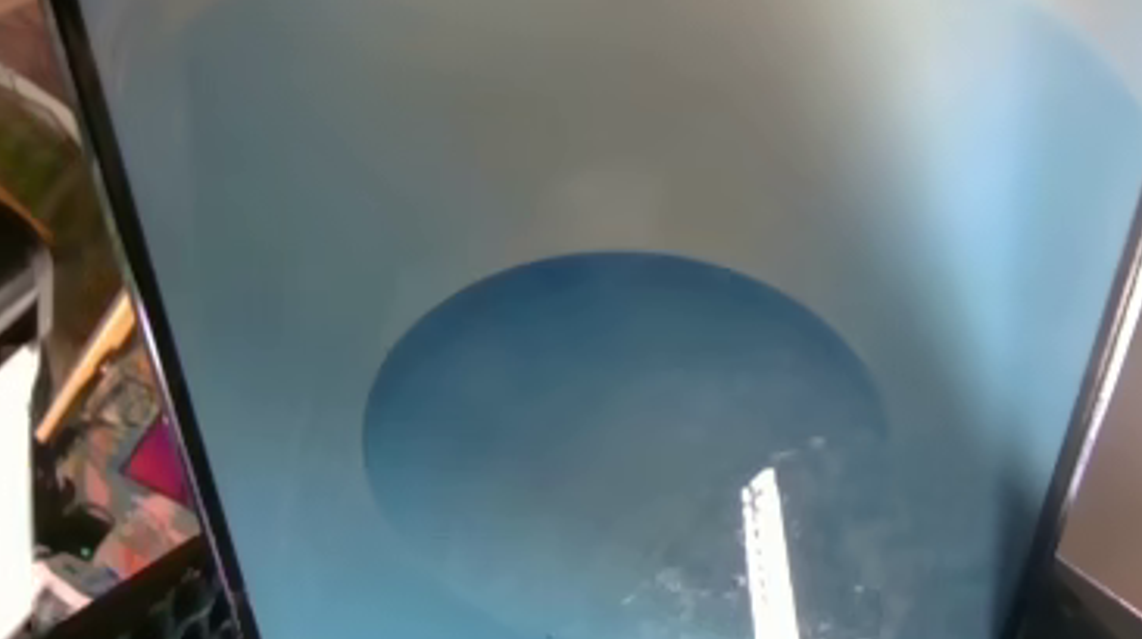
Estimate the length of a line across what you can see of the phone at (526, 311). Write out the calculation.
Physical span ~ 7.2 cm
Opposite edges: (141, 311), (1134, 311)
Span in pixels = 1134 - 141 = 993 px
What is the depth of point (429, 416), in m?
0.079
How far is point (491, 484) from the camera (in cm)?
8.2
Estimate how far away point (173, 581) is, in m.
0.081
